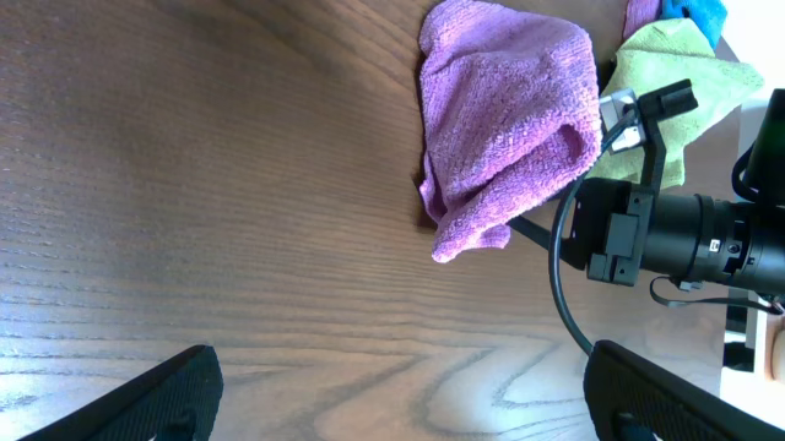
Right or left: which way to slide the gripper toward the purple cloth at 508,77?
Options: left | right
right
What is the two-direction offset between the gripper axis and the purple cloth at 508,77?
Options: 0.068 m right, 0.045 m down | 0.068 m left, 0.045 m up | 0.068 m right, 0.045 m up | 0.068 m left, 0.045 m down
0.068 m right, 0.045 m up
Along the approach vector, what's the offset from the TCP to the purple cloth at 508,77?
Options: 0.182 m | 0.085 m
0.182 m
